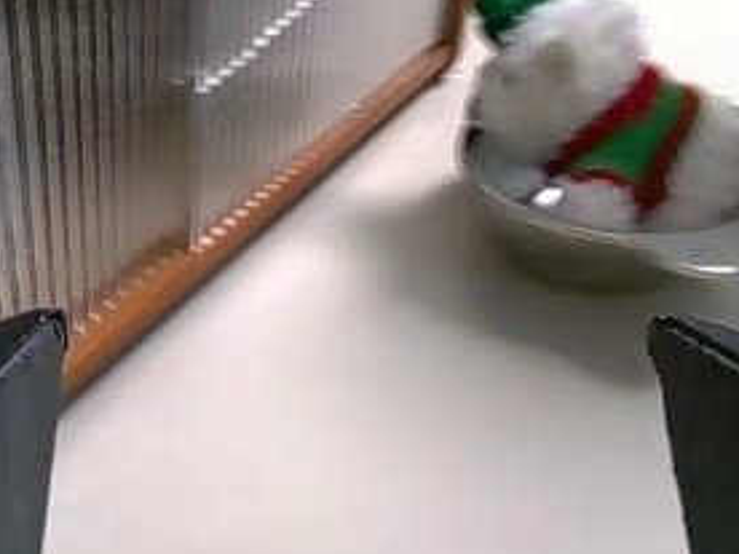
Relative to the camera, the spot at (41, 418) sits at a depth of 0.098m.
Along the camera's viewing axis, the spot at (670, 376) is 0.112m out.
Measured from the camera, the spot at (453, 325) is 0.373m away.
Of the spot at (210, 400) and the spot at (544, 196), nearest the camera position is the spot at (210, 400).
The camera depth at the spot at (1, 33) is 0.252m.
